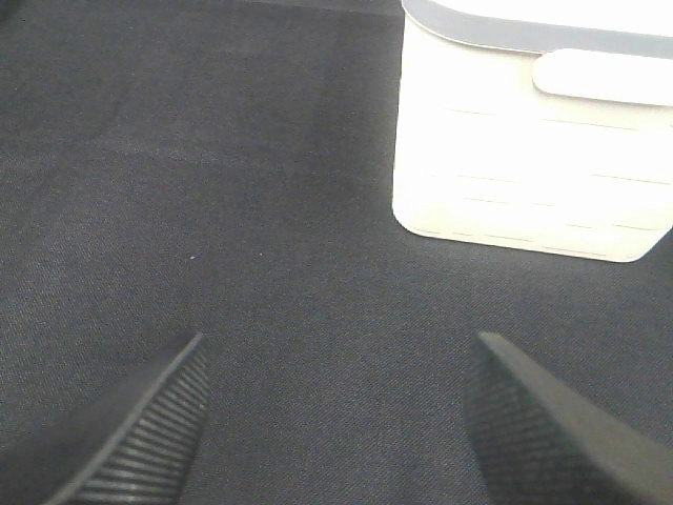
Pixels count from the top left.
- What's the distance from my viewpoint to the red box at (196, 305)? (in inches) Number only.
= Not in frame
- Give a pixel on the box, and its distance along the optical axis in inches.
= (536, 147), 12.2 inches
